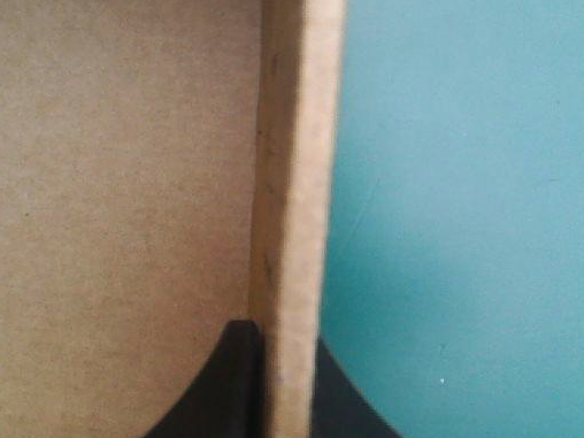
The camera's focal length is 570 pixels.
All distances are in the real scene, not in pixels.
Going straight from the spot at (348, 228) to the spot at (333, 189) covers 1.4cm.
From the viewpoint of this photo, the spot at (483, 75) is 18.2cm away.
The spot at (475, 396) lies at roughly 18.7cm from the camera.
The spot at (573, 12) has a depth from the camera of 18.0cm.
